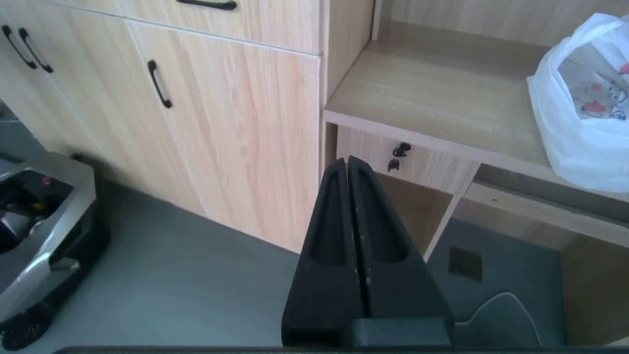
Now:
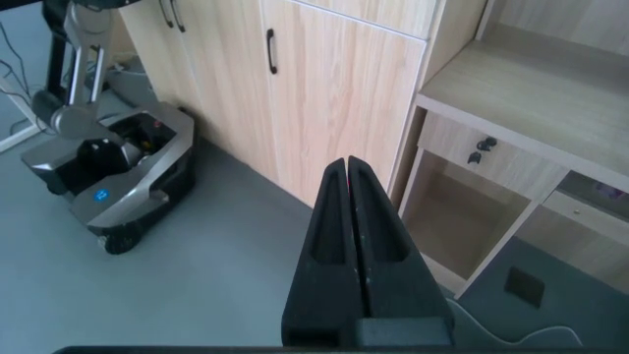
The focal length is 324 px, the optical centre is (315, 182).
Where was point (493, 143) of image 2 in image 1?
[408, 148]
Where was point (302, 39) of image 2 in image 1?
[189, 68]
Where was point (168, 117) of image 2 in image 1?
[60, 169]
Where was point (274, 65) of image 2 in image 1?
[166, 98]
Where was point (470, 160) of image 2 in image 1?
[390, 168]
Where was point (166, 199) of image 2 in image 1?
[76, 266]
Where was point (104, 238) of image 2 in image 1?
[1, 335]
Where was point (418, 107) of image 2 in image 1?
[327, 123]
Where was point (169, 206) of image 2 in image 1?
[82, 272]
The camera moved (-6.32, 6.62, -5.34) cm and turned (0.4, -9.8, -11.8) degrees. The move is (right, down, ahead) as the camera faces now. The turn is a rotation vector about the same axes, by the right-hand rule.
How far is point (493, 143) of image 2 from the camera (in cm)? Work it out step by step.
Match in image 1: (408, 148)
Lens distortion: small
Corrected for the turn = (408, 148) rotated by (-0.4, 9.8, 11.8) degrees = (477, 175)
Disparity in y = 175 - 143 = 32 px
Pixels from centre = 175 - 182 = -7 px
Depth = (focal length * move down - pixels from centre * move ahead) / disparity = (324 * 6.62 - (-7) * (-5.34)) / 32 = (2144.88 - 37.38) / 32 = 2107.5 / 32 = 65.9 cm
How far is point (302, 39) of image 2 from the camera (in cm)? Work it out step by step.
Match in image 1: (189, 68)
Lens distortion: small
Corrected for the turn = (189, 68) rotated by (-0.4, 9.8, 11.8) degrees = (273, 59)
Disparity in x = 273 - 302 = -29 px
Pixels from centre = 273 - 315 = -42 px
Depth = (focal length * move right - pixels from centre * move ahead) / disparity = (324 * (-6.32) - (-42) * (-5.34)) / (-29) = (-2047.68 - 224.28) / (-29) = -2271.96 / (-29) = 78.3 cm
